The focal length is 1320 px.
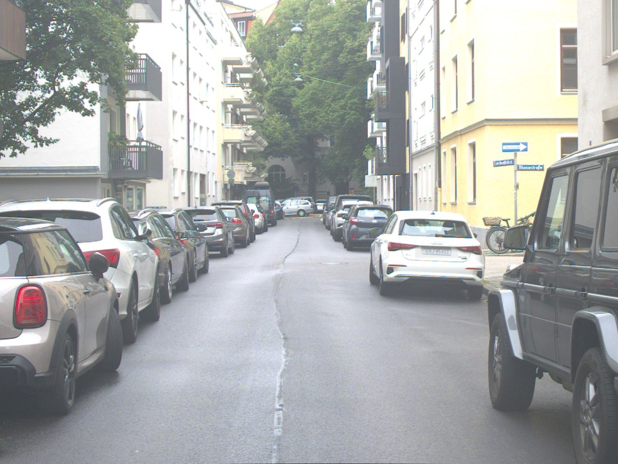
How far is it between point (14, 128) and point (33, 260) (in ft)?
55.2

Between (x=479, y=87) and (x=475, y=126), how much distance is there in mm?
1901

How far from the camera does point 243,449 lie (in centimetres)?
837

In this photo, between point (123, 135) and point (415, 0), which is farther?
point (415, 0)

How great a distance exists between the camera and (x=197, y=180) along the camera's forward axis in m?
70.3

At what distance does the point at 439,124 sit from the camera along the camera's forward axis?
58.0 m

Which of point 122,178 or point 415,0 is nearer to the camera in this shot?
point 122,178

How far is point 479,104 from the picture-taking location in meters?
44.4

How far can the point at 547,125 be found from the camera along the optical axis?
40.1m

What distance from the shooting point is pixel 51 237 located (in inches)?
399

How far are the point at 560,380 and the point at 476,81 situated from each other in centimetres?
3660

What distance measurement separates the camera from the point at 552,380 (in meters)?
10.1

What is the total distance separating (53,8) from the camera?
27.2 m

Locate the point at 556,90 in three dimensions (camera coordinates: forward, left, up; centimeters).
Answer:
(4010, -750, 426)

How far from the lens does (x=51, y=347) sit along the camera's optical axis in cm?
926

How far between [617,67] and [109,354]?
592 inches

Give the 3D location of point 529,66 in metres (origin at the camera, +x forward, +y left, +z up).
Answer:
(40.06, -6.69, 4.99)

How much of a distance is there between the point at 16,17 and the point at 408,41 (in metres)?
51.2

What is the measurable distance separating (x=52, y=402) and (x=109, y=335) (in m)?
1.96

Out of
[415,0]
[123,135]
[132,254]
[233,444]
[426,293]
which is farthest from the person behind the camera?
[415,0]

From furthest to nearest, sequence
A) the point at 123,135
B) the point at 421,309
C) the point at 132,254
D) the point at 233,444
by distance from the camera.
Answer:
the point at 123,135 → the point at 421,309 → the point at 132,254 → the point at 233,444

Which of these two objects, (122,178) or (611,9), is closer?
(611,9)

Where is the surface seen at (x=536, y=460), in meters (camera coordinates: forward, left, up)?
(8.28, -1.43, -1.42)
